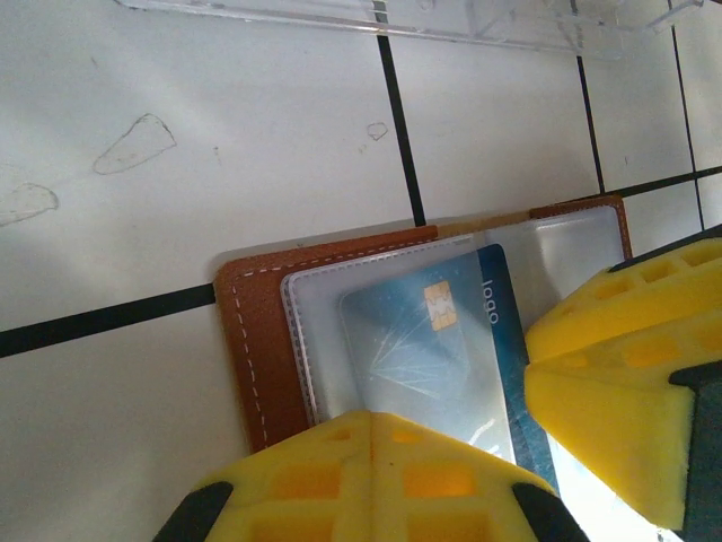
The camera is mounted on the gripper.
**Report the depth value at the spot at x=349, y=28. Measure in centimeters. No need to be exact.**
approximately 11cm

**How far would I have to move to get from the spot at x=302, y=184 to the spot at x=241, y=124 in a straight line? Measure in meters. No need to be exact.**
approximately 0.02m

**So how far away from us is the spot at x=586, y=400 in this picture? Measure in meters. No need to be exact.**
approximately 0.10m

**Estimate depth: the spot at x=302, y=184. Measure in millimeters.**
approximately 100mm

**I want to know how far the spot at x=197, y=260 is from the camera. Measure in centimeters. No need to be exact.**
approximately 9cm

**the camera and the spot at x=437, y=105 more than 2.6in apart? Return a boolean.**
true

